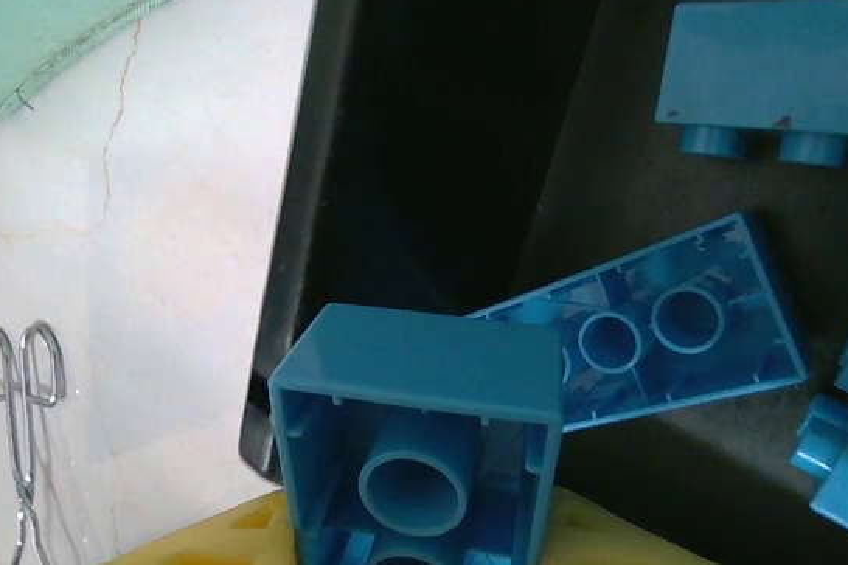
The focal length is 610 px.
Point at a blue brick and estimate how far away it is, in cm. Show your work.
Pixel: (417, 421)
Edge pixels: (288, 491), (550, 491)
Apparent size = 550 - 288 = 262 px
Actual size ≈ 3.1 cm
Distance = focal length · actual size / apparent size = 610 · 3.1 / 262 = 7.2 cm
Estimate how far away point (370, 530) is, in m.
0.081
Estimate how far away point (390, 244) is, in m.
0.113
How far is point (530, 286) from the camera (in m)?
0.157
